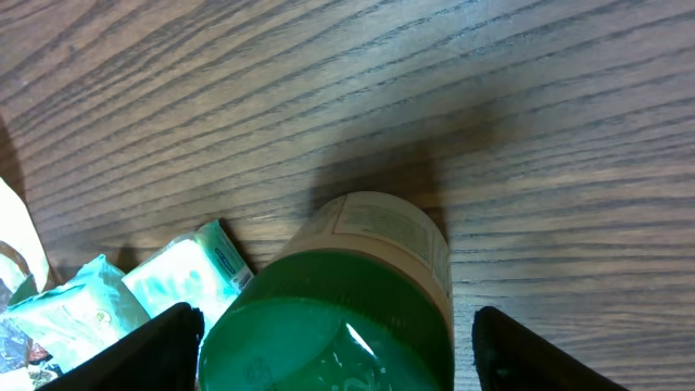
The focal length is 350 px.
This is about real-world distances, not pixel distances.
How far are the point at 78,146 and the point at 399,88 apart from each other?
6.81 inches

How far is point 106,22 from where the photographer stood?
6.42 inches

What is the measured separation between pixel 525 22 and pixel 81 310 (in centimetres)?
23.6

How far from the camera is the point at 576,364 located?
64mm

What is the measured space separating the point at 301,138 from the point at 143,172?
0.091 meters

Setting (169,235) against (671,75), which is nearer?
(671,75)

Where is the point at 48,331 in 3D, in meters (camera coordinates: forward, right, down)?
(0.192, -0.163, 0.076)

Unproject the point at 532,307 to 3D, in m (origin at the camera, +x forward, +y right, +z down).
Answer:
(0.152, 0.082, 0.049)

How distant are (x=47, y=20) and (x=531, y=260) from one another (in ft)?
0.823

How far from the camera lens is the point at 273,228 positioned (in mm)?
173

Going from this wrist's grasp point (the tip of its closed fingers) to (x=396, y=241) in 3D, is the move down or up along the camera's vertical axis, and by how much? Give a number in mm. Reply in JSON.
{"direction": "up", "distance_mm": 20}

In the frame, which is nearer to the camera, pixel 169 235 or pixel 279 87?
pixel 279 87

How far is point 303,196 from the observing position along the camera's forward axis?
0.163m

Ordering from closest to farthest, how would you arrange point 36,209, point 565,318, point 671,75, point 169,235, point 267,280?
point 267,280
point 671,75
point 565,318
point 169,235
point 36,209

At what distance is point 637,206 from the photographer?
0.428 feet

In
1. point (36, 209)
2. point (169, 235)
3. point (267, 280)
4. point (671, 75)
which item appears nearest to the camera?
point (267, 280)

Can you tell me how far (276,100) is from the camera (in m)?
0.153

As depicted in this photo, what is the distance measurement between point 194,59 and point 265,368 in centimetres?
13.5

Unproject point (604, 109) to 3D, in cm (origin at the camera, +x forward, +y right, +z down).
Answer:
(12.4, 9.3, -3.0)

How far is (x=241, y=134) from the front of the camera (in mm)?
162

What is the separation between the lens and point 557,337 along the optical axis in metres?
0.152

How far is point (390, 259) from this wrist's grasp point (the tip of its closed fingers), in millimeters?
22

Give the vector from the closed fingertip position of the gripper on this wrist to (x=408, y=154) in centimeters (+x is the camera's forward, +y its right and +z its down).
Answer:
(5.1, 2.7, -5.1)

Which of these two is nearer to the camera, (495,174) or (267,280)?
(267,280)

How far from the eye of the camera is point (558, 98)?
0.127m

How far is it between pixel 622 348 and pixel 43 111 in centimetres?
30.2

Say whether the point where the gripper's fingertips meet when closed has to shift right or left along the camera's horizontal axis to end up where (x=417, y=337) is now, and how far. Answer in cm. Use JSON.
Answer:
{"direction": "right", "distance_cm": 1.7}
